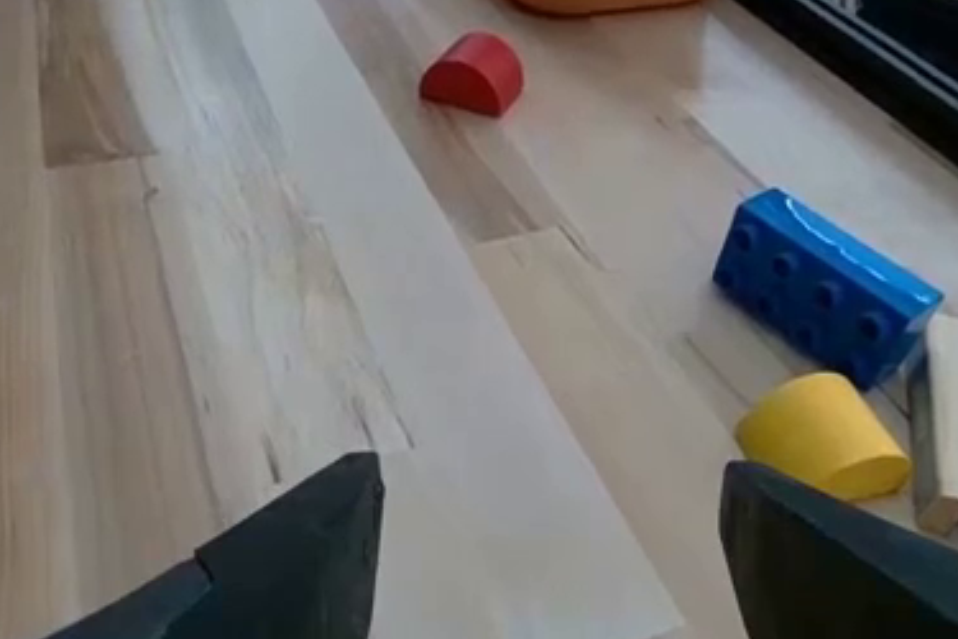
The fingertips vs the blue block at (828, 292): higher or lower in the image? lower
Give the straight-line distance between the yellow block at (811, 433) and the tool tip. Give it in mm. 135 mm
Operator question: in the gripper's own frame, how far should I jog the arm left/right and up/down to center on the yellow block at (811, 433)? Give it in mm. right: 77 mm; down: 42 mm
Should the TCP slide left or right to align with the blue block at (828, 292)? right
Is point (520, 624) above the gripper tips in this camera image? no
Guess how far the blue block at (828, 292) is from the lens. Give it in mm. 248 mm
